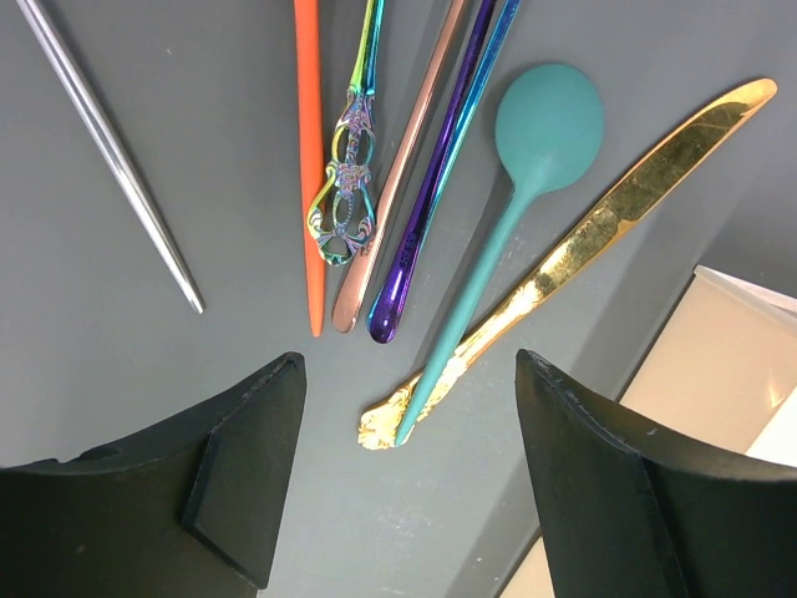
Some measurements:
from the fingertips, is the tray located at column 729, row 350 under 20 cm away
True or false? true
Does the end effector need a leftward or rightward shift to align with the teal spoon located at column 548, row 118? right
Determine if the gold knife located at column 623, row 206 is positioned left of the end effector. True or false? false
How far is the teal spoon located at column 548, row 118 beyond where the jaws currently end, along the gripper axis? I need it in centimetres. 8.0 cm
